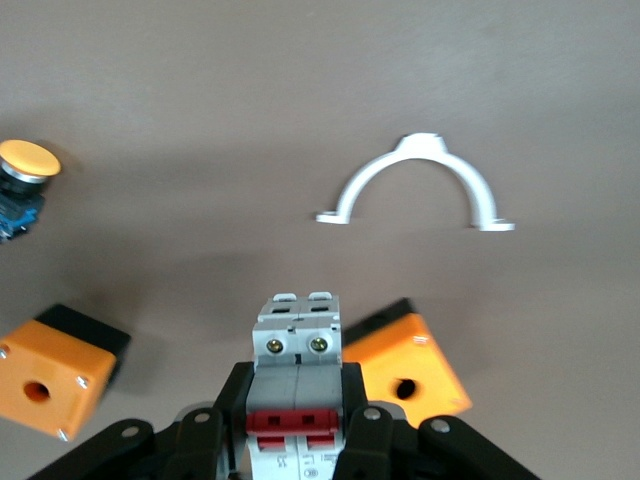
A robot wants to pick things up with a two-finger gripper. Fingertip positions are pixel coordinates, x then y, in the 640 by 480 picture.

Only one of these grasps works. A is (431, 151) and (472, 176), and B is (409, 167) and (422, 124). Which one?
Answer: B

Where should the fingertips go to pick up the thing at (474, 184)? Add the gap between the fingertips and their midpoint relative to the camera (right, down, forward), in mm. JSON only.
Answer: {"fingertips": [[418, 173], [424, 119]], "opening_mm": 41, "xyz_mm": [78, -74, 303]}

